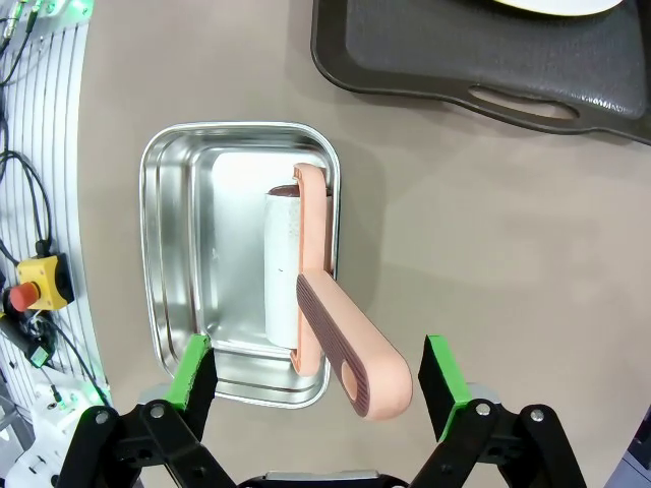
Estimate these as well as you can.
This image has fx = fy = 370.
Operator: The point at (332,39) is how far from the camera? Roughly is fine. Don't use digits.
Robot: Twenty-two centimetres
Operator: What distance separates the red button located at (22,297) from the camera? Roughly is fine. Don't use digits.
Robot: Thirty-nine centimetres
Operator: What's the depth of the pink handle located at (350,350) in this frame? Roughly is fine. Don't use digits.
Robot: Thirteen centimetres
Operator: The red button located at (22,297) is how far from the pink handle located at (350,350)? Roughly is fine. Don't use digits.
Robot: Fifty-one centimetres
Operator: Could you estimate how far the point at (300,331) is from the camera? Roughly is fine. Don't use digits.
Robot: Twenty-two centimetres
